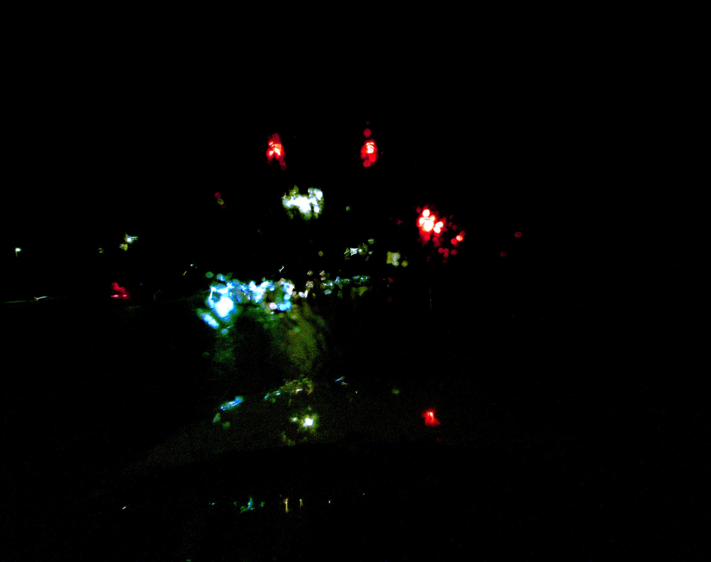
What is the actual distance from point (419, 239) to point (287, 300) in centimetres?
1307

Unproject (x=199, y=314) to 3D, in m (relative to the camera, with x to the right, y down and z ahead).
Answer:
(-7.72, 1.67, 12.77)

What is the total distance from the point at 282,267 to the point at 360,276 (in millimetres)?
51165

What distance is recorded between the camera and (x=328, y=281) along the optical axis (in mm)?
57337

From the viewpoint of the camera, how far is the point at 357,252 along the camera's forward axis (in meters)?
70.5

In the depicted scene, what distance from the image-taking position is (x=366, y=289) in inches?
2791

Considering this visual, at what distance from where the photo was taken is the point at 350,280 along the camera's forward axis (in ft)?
232

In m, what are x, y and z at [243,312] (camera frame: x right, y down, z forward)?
(-8.29, 2.29, 18.81)

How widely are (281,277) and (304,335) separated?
42.8 ft

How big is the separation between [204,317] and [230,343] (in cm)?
604

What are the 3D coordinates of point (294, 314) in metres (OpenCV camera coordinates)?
(-2.96, 1.55, 11.89)

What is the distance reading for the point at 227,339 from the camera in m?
7.01

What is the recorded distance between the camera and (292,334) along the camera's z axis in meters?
7.61

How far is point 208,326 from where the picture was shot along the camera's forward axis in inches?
361

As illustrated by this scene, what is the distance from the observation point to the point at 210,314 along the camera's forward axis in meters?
12.6

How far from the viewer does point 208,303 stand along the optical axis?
2467 cm

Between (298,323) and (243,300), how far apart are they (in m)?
11.3
